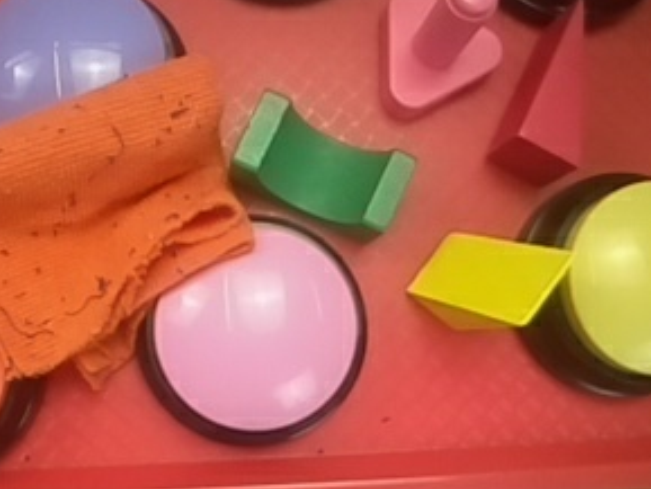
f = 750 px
Question: If this photo were mirrored horizontally, would the pink bolt near (442, 39) appear to the right or left of the pink button near (257, 325)?
Answer: left

Question: When passing the pink bolt near (442, 39) over to the pink button near (257, 325), does the object travel rightward in the photo?
Answer: no

